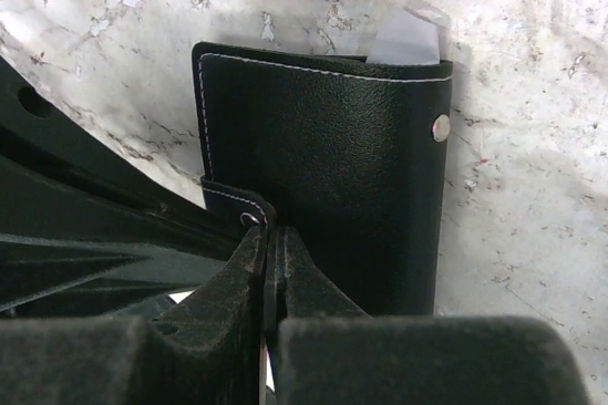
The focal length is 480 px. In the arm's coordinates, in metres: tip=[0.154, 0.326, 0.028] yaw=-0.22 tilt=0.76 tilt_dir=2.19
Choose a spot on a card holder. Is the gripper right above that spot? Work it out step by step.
Card holder: pixel (321, 173)
Spot straight below the gripper: (309, 210)
Gap right in the image ~ 0.014 m
Gap up in the image ~ 0.024 m
Image right, in the arm's axes = (cos(yaw), sin(yaw)) = (cos(-0.22), sin(-0.22)) = (0.976, -0.218)
Image up, in the arm's axes = (-sin(yaw), cos(yaw)) = (0.218, 0.976)
Move = gap right * image right + gap up * image up = 0.014 * (0.976, -0.218) + 0.024 * (0.218, 0.976) = (0.019, 0.020) m
Target = tip + move = (0.154, 0.326) + (0.019, 0.020) = (0.173, 0.346) m
Distance to move = sqrt(0.019**2 + 0.020**2) = 0.028 m
Lined up (within 0.02 m)? 0.028 >= 0.02, so no
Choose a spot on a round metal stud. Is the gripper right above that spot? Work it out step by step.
Round metal stud: pixel (440, 127)
Spot straight below the gripper: (309, 210)
Gap right in the image ~ 0.044 m
Gap up in the image ~ 0.040 m
Image right, in the arm's axes = (cos(yaw), sin(yaw)) = (cos(-0.22), sin(-0.22)) = (0.976, -0.218)
Image up, in the arm's axes = (-sin(yaw), cos(yaw)) = (0.218, 0.976)
Move = gap right * image right + gap up * image up = 0.044 * (0.976, -0.218) + 0.040 * (0.218, 0.976) = (0.052, 0.029) m
Target = tip + move = (0.154, 0.326) + (0.052, 0.029) = (0.206, 0.355) m
Distance to move = sqrt(0.052**2 + 0.029**2) = 0.060 m
Lined up (within 0.02 m)? 0.060 >= 0.02, so no
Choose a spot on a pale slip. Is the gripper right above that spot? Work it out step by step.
Pale slip: pixel (403, 34)
Spot straight below the gripper: (309, 210)
Gap right in the image ~ 0.031 m
Gap up in the image ~ 0.060 m
Image right, in the arm's axes = (cos(yaw), sin(yaw)) = (cos(-0.22), sin(-0.22)) = (0.976, -0.218)
Image up, in the arm's axes = (-sin(yaw), cos(yaw)) = (0.218, 0.976)
Move = gap right * image right + gap up * image up = 0.031 * (0.976, -0.218) + 0.060 * (0.218, 0.976) = (0.043, 0.052) m
Target = tip + move = (0.154, 0.326) + (0.043, 0.052) = (0.197, 0.378) m
Distance to move = sqrt(0.043**2 + 0.052**2) = 0.067 m
Lined up (within 0.02 m)? 0.067 >= 0.02, so no
